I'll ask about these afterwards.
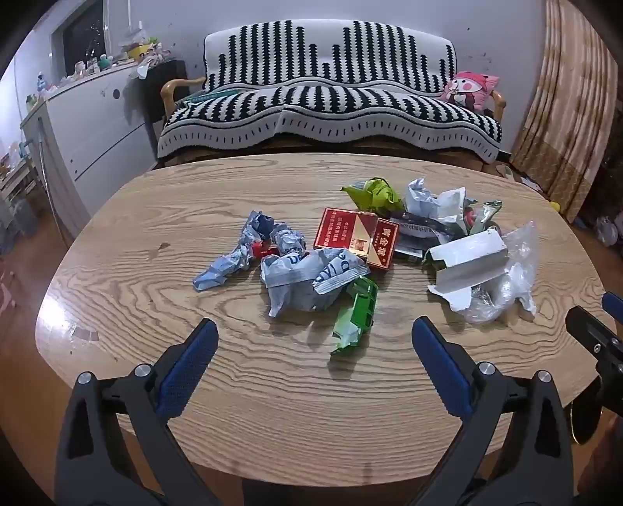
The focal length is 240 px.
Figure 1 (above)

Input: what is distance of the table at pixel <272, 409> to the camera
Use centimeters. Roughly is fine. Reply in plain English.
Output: The table at pixel <272, 409> lies at roughly 17 cm from the camera.
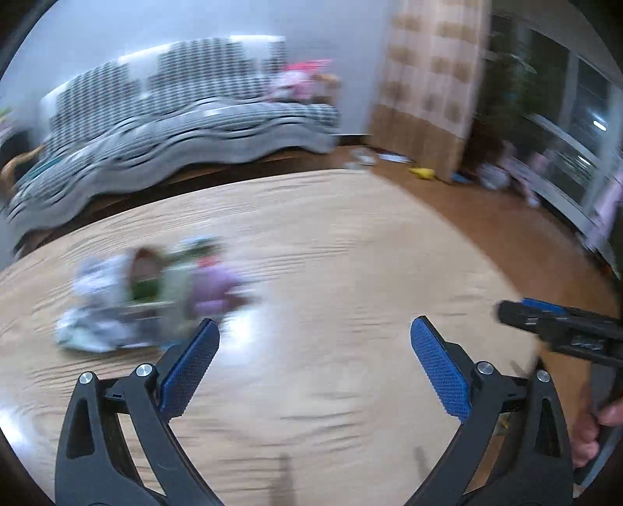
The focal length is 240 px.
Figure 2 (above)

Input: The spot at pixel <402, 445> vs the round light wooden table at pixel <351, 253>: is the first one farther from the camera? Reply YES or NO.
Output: NO
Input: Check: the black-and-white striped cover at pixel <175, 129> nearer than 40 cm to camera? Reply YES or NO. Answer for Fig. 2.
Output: NO
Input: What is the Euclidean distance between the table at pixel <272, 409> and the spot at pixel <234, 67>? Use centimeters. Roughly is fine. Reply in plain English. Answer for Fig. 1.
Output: Measured point to point, the table at pixel <272, 409> and the spot at pixel <234, 67> are 158 cm apart.
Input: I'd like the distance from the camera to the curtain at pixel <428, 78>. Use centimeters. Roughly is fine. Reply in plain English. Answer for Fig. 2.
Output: The camera sees the curtain at pixel <428, 78> at a depth of 137 cm.
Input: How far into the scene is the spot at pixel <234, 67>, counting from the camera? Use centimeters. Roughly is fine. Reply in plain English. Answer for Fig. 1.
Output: The z-distance from the camera to the spot at pixel <234, 67> is 106 cm.
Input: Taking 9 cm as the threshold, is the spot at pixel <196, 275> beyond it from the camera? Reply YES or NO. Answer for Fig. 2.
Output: YES
